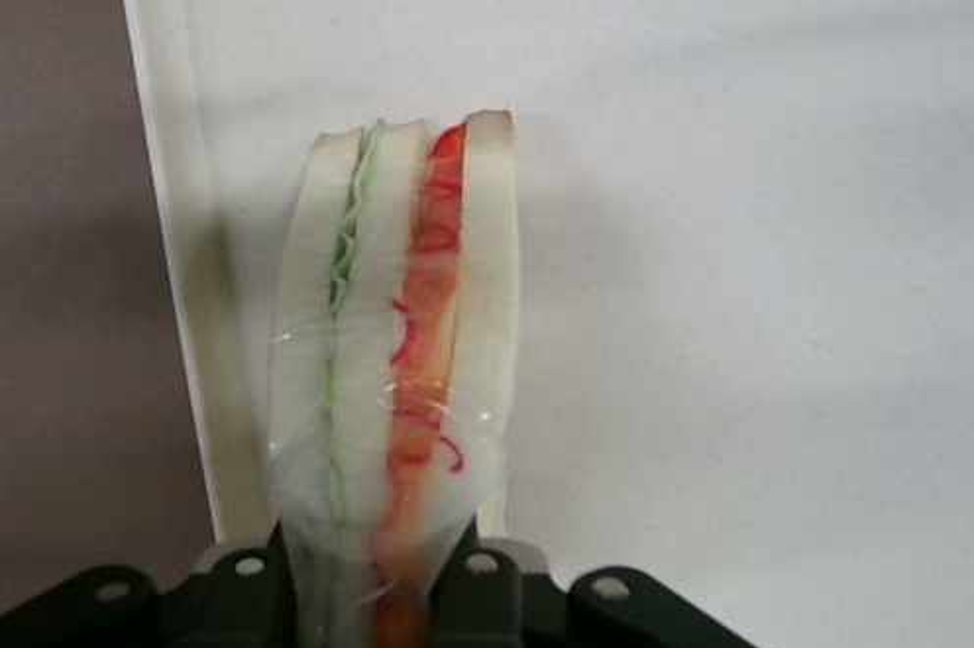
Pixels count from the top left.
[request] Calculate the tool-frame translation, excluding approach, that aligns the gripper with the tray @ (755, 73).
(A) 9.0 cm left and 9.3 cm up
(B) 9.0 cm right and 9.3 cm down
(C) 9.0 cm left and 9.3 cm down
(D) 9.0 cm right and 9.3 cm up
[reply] D
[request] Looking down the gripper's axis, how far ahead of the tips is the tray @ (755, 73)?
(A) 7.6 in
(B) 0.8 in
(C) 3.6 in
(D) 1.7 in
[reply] D
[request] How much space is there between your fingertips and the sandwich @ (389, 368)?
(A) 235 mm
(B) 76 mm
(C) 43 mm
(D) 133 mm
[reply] C
